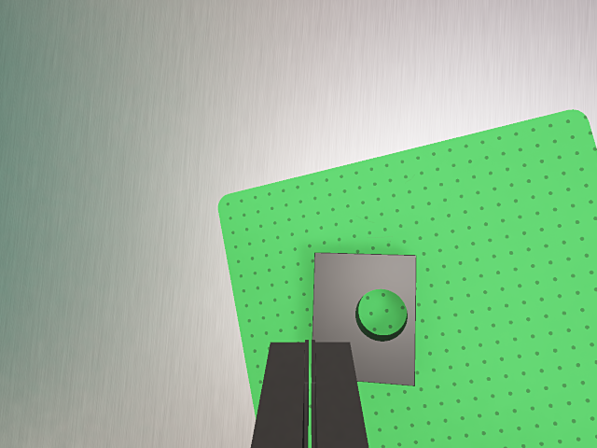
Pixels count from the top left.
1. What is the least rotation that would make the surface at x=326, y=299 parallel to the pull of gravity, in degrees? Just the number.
90
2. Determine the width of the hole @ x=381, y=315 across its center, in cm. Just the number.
3.3
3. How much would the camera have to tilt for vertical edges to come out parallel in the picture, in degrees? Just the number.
77
